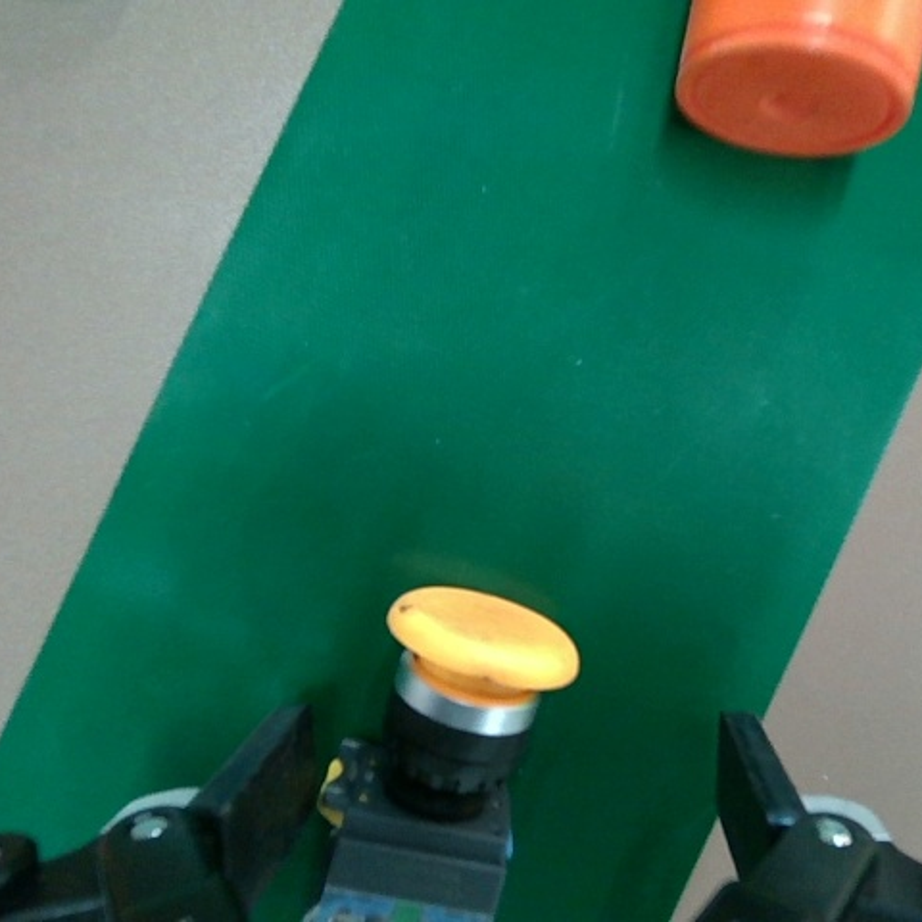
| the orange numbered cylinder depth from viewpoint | 137 mm. |
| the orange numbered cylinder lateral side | Right. |
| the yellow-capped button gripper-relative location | Left: 6 mm, up: 29 mm, back: 23 mm. |
